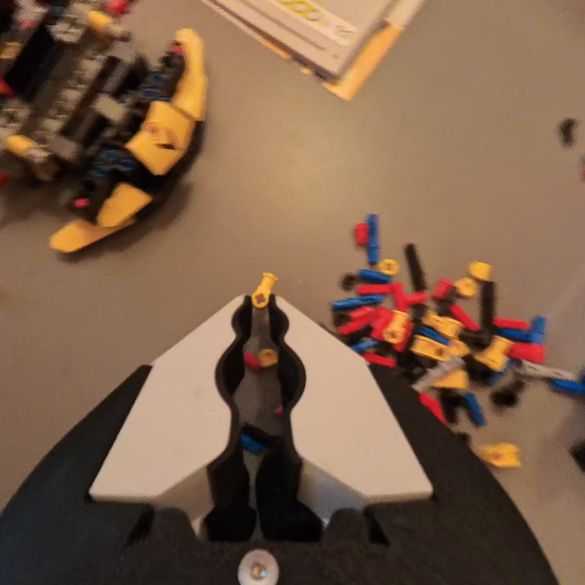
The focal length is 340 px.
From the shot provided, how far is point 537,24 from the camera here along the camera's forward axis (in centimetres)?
21.0

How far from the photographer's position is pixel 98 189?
0.146 meters

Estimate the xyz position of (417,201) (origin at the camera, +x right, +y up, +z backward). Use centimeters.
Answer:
(6.1, 4.4, -18.5)

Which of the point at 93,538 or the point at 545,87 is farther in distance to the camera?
the point at 545,87

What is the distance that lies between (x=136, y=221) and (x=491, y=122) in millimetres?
186

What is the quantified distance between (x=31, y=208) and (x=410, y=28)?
0.213m

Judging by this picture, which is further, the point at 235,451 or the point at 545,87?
the point at 545,87

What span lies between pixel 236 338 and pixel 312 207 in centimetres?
9.7

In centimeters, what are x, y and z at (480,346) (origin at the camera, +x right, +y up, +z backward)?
(9.0, -2.8, -17.2)

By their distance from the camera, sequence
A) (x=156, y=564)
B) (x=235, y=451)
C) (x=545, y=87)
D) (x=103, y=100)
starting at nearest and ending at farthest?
(x=156, y=564) → (x=235, y=451) → (x=103, y=100) → (x=545, y=87)

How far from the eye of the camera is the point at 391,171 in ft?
0.613

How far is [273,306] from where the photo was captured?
0.411 feet

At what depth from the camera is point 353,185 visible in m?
0.184

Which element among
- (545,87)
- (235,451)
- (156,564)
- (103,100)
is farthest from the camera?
(545,87)

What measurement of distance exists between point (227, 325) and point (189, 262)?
0.070m

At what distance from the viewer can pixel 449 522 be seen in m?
0.057

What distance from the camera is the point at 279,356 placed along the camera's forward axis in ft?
0.347

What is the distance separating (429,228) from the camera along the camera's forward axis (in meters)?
0.183

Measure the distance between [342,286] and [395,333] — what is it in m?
0.034

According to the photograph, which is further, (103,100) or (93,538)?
(103,100)

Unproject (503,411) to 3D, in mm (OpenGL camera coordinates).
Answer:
(101, -59, -169)

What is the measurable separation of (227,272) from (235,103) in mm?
86

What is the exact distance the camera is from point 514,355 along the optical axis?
0.558 ft
